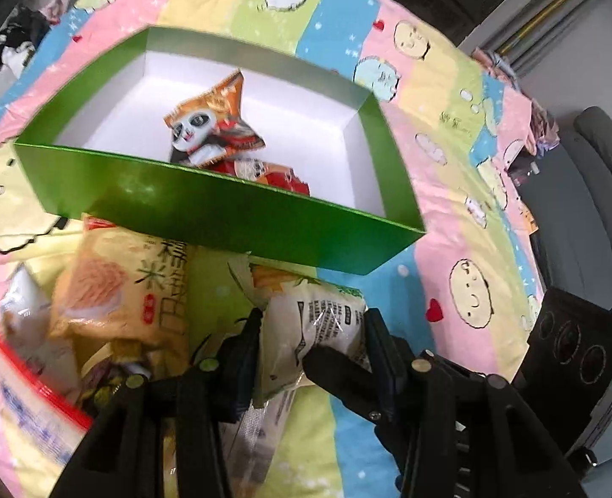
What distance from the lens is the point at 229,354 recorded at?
84mm

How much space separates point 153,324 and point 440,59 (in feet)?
2.21

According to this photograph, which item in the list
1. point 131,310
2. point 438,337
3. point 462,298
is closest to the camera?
point 131,310

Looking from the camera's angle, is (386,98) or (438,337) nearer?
(438,337)

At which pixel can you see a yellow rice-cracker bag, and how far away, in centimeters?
[119,287], 10.9 centimeters

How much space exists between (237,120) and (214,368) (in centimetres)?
15.4

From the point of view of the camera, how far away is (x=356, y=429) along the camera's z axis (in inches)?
5.81

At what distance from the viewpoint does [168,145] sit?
188mm

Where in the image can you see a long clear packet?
[255, 436]

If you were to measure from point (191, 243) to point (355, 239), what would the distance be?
0.346 feet

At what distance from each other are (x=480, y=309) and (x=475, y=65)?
25.75 inches

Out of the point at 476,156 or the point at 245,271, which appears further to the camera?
the point at 476,156

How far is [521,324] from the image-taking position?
314 millimetres

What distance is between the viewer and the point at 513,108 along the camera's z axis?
19.60 inches

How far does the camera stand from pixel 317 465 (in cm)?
12.6

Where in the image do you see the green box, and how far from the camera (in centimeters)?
[233,219], 13.7 centimeters

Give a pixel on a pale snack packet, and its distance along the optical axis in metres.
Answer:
(318,317), 0.102 metres

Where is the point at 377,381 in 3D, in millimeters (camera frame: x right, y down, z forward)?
(25, 47, 82)

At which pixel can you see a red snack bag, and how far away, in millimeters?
(272, 172), 191 millimeters

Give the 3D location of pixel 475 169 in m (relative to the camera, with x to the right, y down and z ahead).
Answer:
(0.414, -0.197, 0.522)

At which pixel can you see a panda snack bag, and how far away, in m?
[208,129], 0.152 m

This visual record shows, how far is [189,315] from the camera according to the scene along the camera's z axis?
0.15m

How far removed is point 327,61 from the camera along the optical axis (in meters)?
0.37
